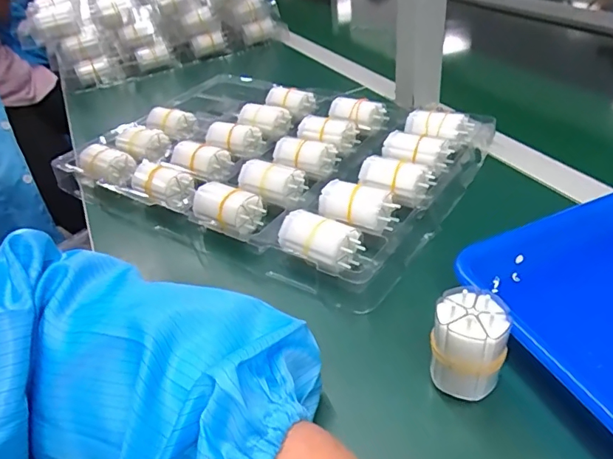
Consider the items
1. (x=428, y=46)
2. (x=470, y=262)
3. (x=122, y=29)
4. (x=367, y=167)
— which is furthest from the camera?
(x=122, y=29)

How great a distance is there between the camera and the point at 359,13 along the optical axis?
2.667 metres

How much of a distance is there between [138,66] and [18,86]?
553mm

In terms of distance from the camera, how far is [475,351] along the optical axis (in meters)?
0.253

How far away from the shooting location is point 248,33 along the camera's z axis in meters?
0.884

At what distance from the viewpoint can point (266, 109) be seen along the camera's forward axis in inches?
22.39

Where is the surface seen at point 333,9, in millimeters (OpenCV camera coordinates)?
(143, -1165, 2530)

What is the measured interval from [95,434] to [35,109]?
3.935 ft

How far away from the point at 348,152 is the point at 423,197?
12.4 centimetres

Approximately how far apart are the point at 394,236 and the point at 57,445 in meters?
0.279

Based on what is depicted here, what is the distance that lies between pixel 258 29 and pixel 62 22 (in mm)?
328

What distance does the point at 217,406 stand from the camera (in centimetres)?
20.1

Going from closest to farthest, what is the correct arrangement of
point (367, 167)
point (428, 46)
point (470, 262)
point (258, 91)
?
point (470, 262)
point (367, 167)
point (428, 46)
point (258, 91)

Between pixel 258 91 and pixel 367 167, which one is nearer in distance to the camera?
pixel 367 167

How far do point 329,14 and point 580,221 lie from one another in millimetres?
2612

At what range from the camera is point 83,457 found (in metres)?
0.232

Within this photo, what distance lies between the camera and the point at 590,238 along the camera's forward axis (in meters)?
0.361

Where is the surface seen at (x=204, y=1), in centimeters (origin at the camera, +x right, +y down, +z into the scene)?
(-17.9, -39.9, 83.3)

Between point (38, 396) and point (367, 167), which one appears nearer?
point (38, 396)

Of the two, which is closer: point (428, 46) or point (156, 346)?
point (156, 346)

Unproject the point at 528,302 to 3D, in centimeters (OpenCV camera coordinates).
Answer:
(15.8, 5.2, 34.0)

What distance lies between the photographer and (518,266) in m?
0.353

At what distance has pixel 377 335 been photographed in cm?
34.5
